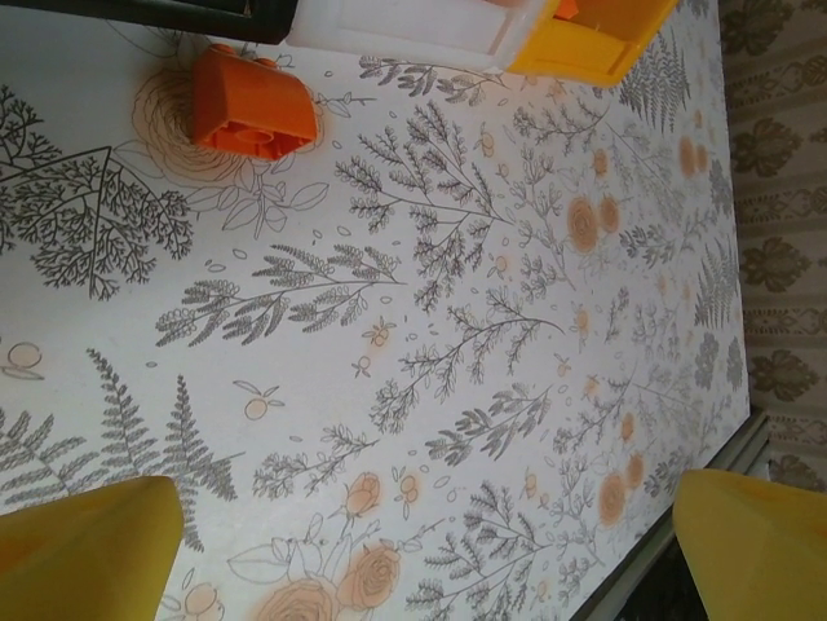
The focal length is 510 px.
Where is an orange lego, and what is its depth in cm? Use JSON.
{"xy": [252, 104], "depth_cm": 15.9}
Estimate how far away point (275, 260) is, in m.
0.196
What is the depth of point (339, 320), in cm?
21.5
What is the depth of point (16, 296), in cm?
14.2
